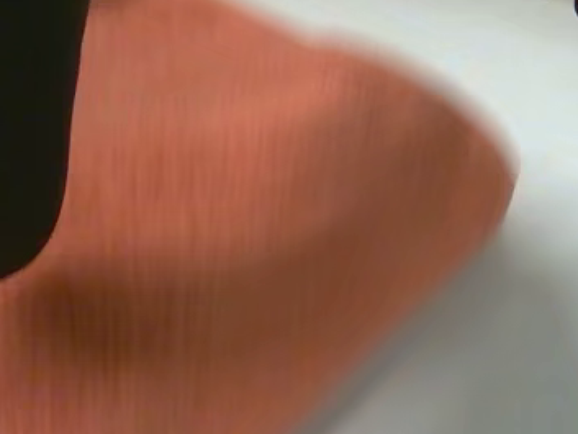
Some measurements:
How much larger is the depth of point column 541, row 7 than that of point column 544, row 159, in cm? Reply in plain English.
Point column 541, row 7 sits deeper in the scene than point column 544, row 159, by 25.2 cm.
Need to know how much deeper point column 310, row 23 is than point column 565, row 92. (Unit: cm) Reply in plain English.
The distance from the camera to point column 310, row 23 exceeds that to point column 565, row 92 by 8.0 cm.
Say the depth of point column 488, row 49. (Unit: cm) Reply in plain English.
The camera sees point column 488, row 49 at a depth of 43.0 cm.
